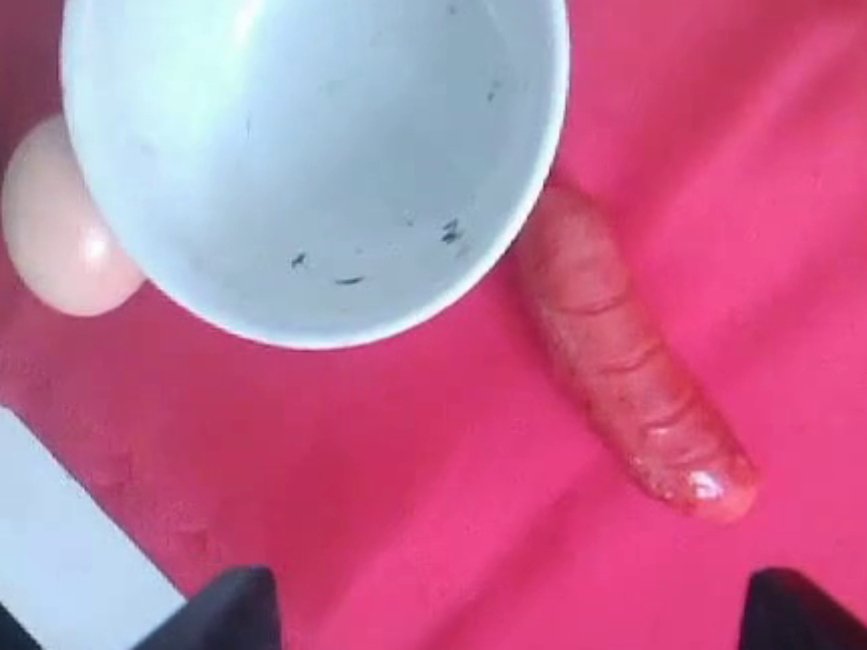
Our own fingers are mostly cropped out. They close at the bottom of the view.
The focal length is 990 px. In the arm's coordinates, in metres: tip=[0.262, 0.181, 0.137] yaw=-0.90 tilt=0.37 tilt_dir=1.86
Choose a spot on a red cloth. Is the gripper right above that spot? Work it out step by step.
Red cloth: pixel (861, 139)
Going straight down, the gripper lands at: (685, 394)
Error right in the picture ≈ 0.034 m
Error up in the picture ≈ 0.061 m
Picture right, in the arm's axes = (cos(yaw), sin(yaw)) = (cos(-0.90), sin(-0.90)) = (0.622, -0.783)
Picture up, in the arm's axes = (-sin(yaw), cos(yaw)) = (0.783, 0.622)
Move = error right * picture right + error up * picture up = 0.034 * (0.622, -0.783) + 0.061 * (0.783, 0.622) = (0.069, 0.011) m
Goal = tip + move = (0.262, 0.181) + (0.069, 0.011) = (0.331, 0.192) m
Distance to move = sqrt(0.069^2 + 0.011^2) = 0.070 m
Lined up (within 0.02 m)? 0.070 >= 0.02, so no
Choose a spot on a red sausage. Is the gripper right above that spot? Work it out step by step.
Red sausage: pixel (652, 411)
Going straight down, the gripper lands at: (685, 394)
Error right in the picture ≈ -0.007 m
Error up in the picture ≈ -0.004 m
Picture right, in the arm's axes = (cos(yaw), sin(yaw)) = (cos(-0.90), sin(-0.90)) = (0.622, -0.783)
Picture up, in the arm's axes = (-sin(yaw), cos(yaw)) = (0.783, 0.622)
Move = error right * picture right + error up * picture up = -0.007 * (0.622, -0.783) + (-0.004) * (0.783, 0.622) = (-0.007, 0.003) m
Goal = tip + move = (0.262, 0.181) + (-0.007, 0.003) = (0.255, 0.184) m
Distance to move = sqrt((-0.007)^2 + 0.003^2) = 0.008 m
Lined up (within 0.02 m)? 0.008 < 0.02, so yes
